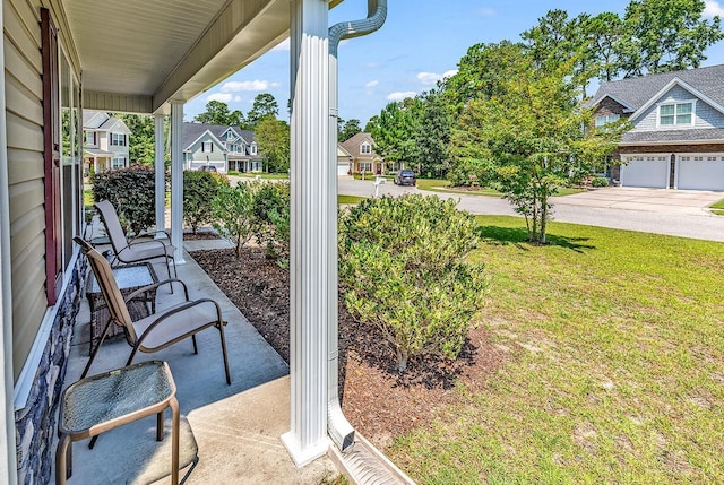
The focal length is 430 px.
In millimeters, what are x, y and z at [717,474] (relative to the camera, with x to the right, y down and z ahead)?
(1925, 1255, 2307)

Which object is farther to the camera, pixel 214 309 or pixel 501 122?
pixel 501 122

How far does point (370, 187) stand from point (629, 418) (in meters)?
24.9

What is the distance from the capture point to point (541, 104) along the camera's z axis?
7852 mm

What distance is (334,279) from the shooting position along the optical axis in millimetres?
2268

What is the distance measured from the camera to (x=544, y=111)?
310 inches

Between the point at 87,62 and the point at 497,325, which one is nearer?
the point at 497,325

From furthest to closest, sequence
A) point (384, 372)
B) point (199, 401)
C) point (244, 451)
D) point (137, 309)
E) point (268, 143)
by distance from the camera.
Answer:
point (268, 143)
point (137, 309)
point (384, 372)
point (199, 401)
point (244, 451)

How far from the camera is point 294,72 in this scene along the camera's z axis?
6.91 feet

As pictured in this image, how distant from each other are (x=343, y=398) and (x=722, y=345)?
11.7 ft

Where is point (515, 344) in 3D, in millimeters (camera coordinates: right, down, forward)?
(1410, 937, 3922)

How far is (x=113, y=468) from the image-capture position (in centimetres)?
213

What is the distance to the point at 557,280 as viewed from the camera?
607 centimetres

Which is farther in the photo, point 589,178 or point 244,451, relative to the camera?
point 589,178

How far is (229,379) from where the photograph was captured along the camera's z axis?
2963 millimetres

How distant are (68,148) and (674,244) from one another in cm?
1015

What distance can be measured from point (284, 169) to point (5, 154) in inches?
1420

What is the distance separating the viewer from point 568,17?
34.3 meters

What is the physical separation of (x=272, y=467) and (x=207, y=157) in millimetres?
41544

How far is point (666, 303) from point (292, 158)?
5.06m

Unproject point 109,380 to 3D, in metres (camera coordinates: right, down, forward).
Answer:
(-1.22, 0.67, 2.06)

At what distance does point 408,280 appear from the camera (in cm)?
311

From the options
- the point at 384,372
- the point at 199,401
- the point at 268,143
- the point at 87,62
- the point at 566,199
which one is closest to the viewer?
the point at 199,401
